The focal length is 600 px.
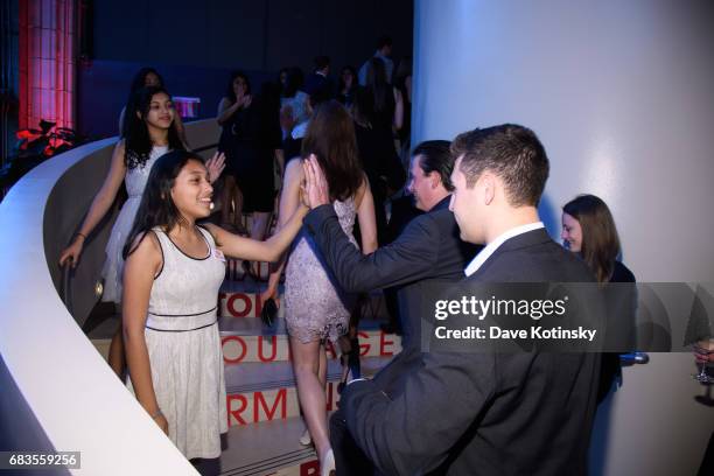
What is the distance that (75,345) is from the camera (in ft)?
4.65

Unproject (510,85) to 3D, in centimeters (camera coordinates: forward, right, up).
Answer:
(251, 64, 63)

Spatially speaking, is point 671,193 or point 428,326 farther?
point 671,193

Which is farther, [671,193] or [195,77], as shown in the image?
[195,77]

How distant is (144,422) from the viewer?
1158mm

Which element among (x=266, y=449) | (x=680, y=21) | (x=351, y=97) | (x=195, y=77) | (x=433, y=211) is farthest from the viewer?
(x=195, y=77)

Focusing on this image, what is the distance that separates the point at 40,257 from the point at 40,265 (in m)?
0.11

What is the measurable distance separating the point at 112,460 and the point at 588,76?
2.16 m

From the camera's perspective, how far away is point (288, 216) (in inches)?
115

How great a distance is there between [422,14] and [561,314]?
2.14m

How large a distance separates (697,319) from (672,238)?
1.08 ft

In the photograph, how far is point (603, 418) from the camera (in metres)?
2.54

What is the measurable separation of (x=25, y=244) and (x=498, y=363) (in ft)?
5.91

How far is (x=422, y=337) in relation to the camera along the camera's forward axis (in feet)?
4.97

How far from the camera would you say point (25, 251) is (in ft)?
6.83

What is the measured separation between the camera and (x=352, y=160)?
2994 mm

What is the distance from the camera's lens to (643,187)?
7.93ft

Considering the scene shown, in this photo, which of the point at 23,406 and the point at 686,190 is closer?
the point at 23,406

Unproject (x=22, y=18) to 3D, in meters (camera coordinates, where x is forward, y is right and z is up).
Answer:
(9.09, -5.05, 3.32)

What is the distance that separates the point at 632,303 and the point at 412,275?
3.72 feet

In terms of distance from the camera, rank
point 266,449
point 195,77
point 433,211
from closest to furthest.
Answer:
point 433,211, point 266,449, point 195,77

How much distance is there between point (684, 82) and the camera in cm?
237

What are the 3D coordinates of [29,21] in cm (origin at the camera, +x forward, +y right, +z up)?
(923, -501, 332)
